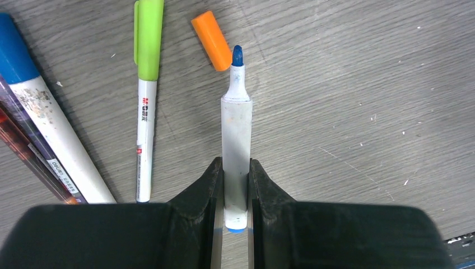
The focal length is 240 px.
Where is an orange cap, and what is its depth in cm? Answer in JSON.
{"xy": [205, 23], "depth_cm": 12.4}
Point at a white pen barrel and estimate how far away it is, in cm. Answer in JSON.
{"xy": [32, 92], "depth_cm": 12.5}
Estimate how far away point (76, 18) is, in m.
0.123
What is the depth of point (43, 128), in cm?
13.5
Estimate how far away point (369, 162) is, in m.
0.200
